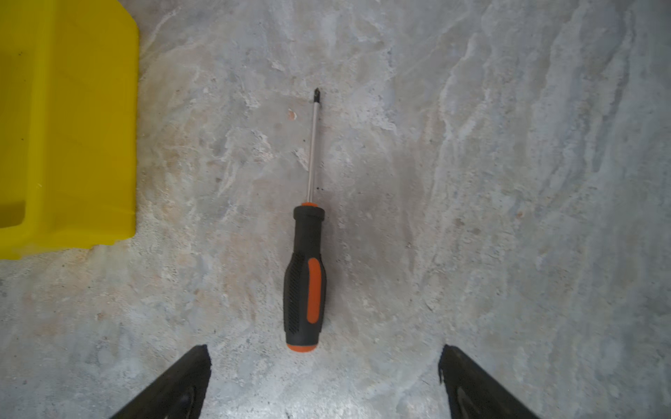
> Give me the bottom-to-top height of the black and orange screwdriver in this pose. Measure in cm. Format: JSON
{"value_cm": 3}
